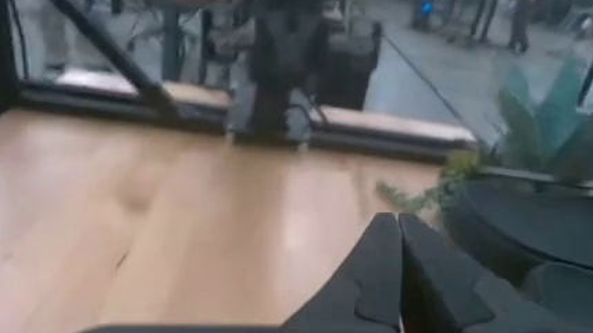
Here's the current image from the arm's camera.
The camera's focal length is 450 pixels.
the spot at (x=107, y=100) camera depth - 686 millimeters
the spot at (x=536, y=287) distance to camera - 196 millimeters
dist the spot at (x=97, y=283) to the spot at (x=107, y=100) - 363 millimeters
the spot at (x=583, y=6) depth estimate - 3145 millimeters
